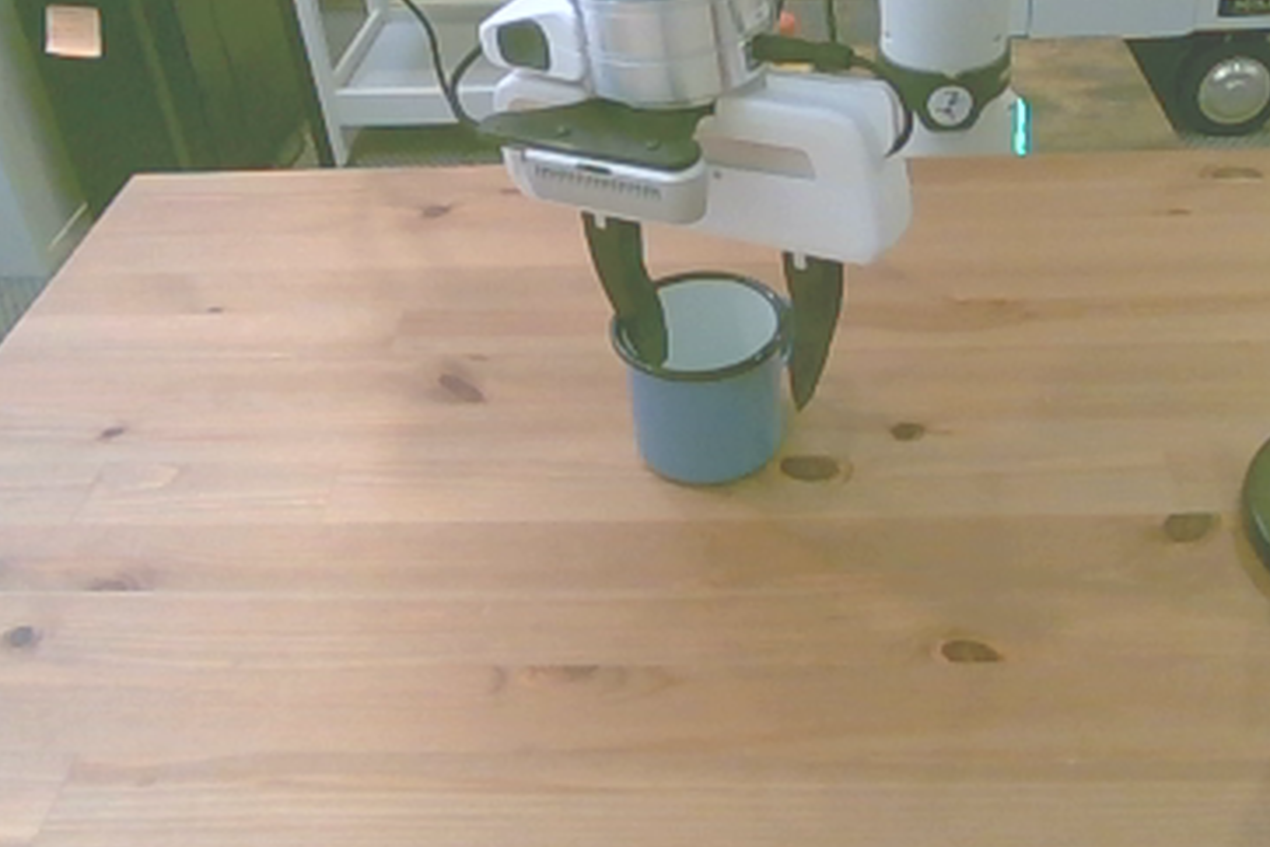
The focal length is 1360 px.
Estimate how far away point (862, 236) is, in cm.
57.2
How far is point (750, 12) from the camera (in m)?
0.557
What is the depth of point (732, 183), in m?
0.593
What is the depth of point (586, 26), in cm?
55.4
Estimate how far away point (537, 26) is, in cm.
57.9
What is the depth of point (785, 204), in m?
0.584
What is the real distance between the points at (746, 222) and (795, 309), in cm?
5.2
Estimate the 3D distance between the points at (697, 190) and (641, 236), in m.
0.081
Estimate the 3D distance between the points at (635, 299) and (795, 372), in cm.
9.1
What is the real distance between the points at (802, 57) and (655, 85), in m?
0.061
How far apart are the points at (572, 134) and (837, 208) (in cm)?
13.7
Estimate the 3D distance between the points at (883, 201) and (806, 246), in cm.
4.0
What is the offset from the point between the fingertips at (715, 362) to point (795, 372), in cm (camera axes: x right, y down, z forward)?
4.0, 0.3, -2.9
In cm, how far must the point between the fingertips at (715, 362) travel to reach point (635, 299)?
5.2
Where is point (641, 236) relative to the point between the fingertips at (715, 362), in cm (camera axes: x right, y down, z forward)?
-3.6, -6.4, -1.2
